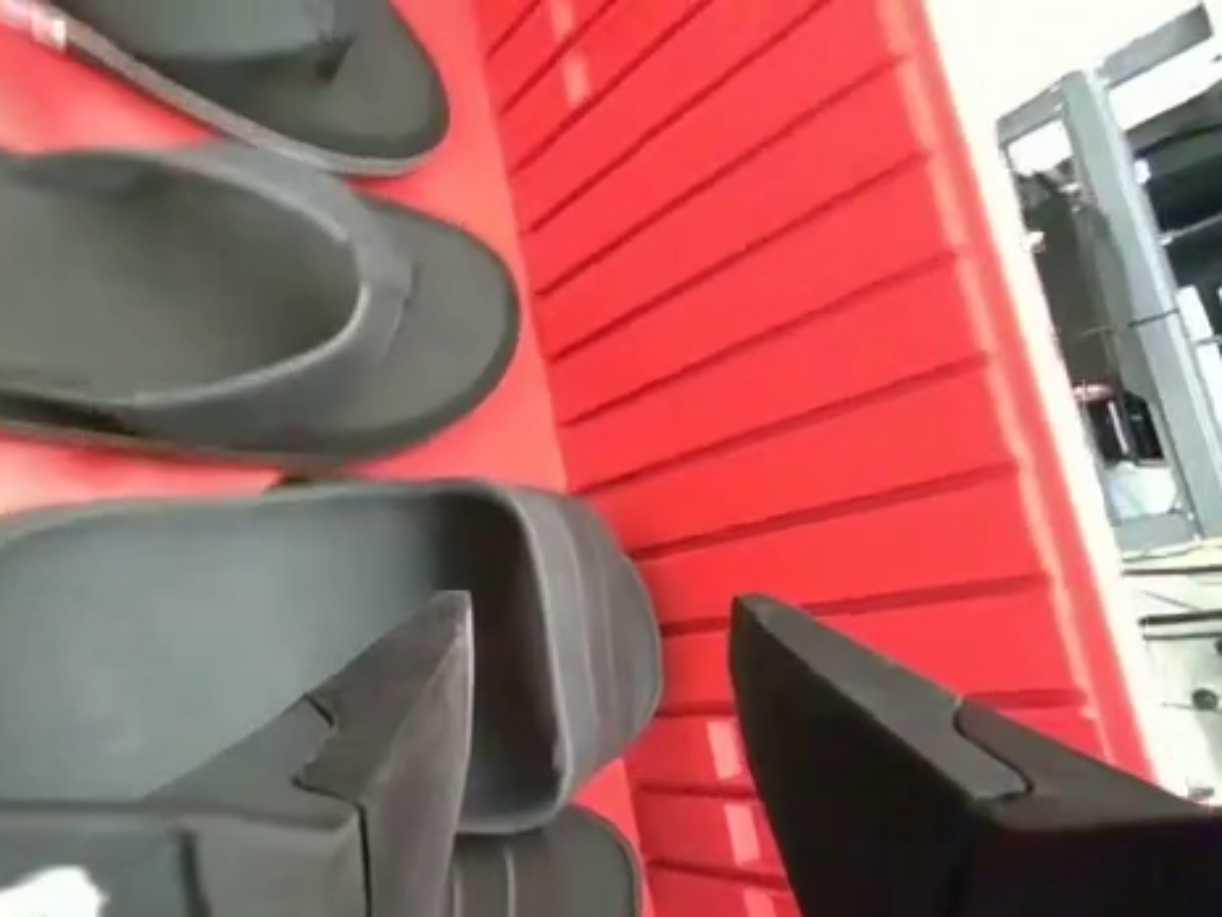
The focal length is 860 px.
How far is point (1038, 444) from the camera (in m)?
0.239
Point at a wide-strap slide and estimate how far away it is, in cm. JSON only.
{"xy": [306, 75], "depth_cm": 33.8}
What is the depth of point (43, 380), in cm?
25.3
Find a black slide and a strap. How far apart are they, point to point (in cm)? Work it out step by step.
Black slide: pixel (164, 299), depth ~ 28.2 cm
Strap: pixel (254, 404), depth ~ 26.6 cm
Offset in the image plane ~ 5.0 cm
Depth offset = 28.2 - 26.6 = 1.6 cm
Total distance = sqrt(offset in the image plane**2 + depth offset**2) = sqrt(5.0**2 + 1.6**2) = 5.2 cm
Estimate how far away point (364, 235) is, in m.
0.283
